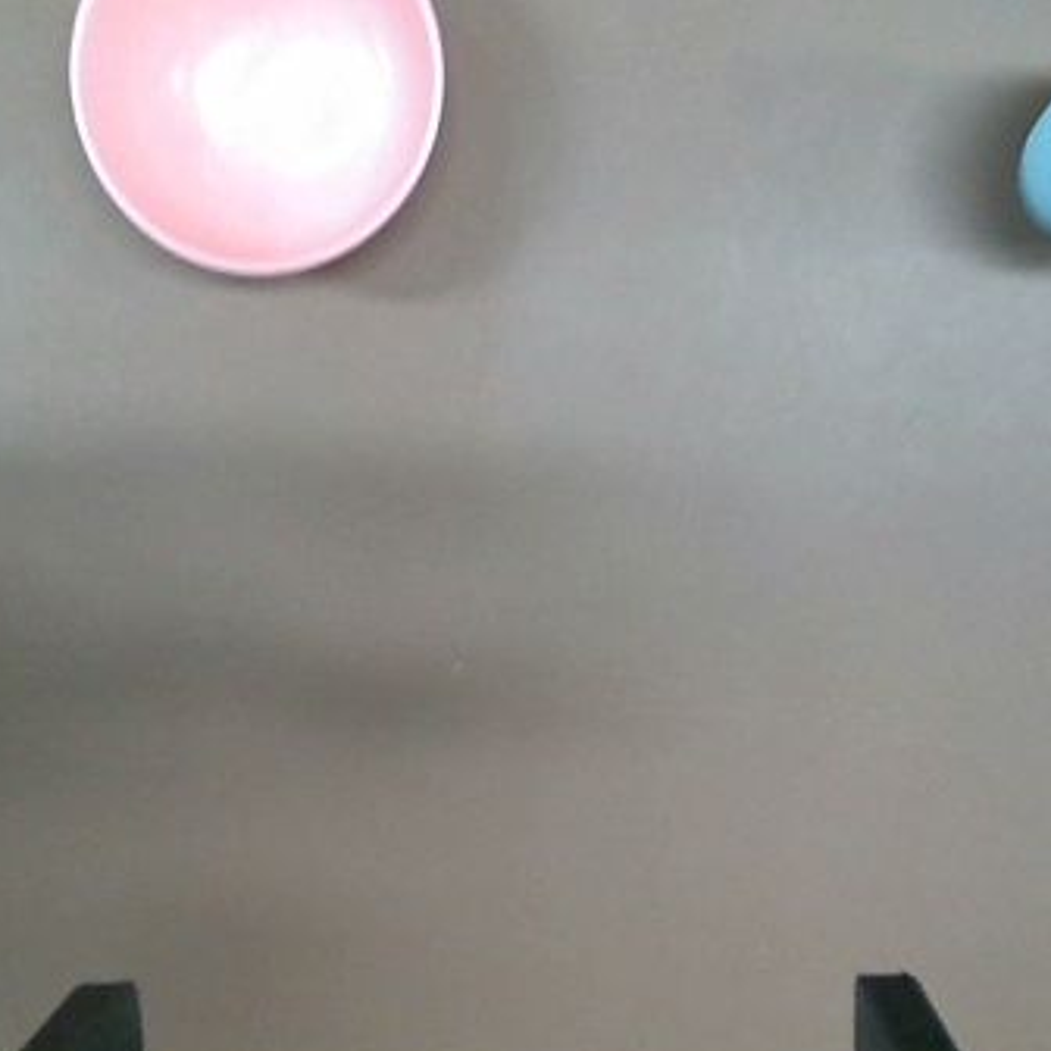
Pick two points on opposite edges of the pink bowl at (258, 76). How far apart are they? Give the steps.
Real size ≈ 13.2 cm
Edges: (74, 43), (439, 103)
Apparent size = √((439 - 74)² + (103 - 43)²) = 370 px
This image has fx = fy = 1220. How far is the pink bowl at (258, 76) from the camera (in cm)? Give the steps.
Depth = focal length · real size / apparent size = 1220 · 13.2 / 370 = 43.5 cm
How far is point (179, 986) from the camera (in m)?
0.541
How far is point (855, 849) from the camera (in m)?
0.513
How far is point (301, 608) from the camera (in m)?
0.511
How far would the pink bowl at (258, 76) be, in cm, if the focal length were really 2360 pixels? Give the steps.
Depth = focal length · real size / apparent size = 2360 · 13.2 / 370 = 84.2 cm
